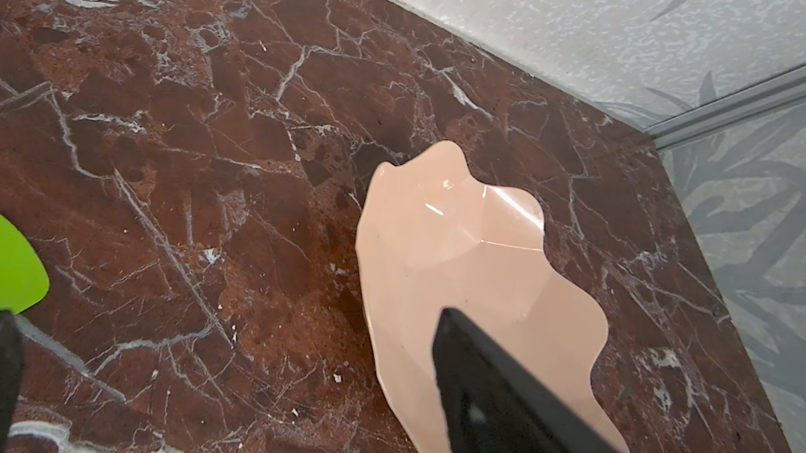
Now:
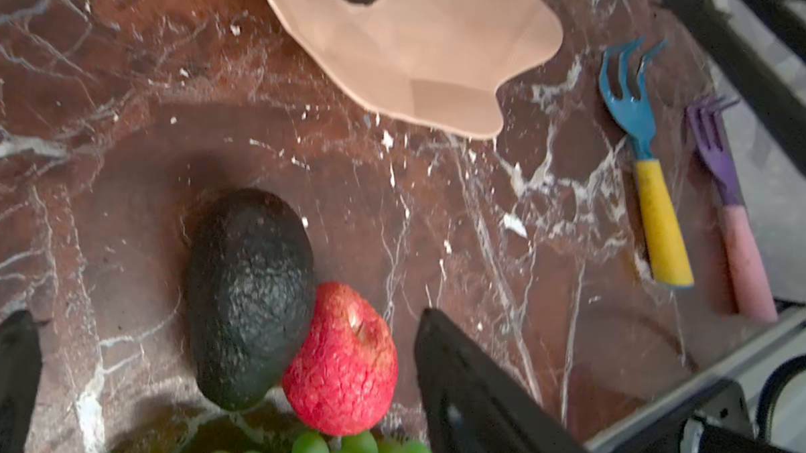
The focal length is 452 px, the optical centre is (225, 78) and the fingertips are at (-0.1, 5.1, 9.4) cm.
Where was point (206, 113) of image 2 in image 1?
out of view
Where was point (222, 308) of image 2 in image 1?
out of view
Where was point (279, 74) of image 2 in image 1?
[369, 430]
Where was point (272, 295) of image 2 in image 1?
out of view
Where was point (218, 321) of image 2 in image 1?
out of view
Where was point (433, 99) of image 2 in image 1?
out of view
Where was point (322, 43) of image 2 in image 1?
[409, 412]
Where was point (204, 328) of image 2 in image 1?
out of view
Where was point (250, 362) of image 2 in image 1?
out of view
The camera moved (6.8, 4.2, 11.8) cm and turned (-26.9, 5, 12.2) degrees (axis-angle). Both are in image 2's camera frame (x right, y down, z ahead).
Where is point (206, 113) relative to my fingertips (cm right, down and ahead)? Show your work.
In image 1: out of view, so can't triangulate
Depth by eye ~ 25.3 cm
Right of the camera ~ -1.1 cm
Down from the camera ~ 1.8 cm
From the fingertips = (right, down, depth) - fingertips = (-1.1, 1.8, 25.3) - (-0.1, 5.1, 9.4) = (-1.0, -3.3, 15.9) cm
Is that point where the fingertips would close? no
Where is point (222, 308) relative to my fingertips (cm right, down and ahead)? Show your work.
In image 1: out of view, so can't triangulate
Depth by eye ~ 18.7 cm
Right of the camera ~ -0.1 cm
Down from the camera ~ 8.9 cm
From the fingertips = (right, down, depth) - fingertips = (-0.1, 8.9, 18.7) - (-0.1, 5.1, 9.4) = (0.0, 3.8, 9.3) cm
Is that point where the fingertips would close? no
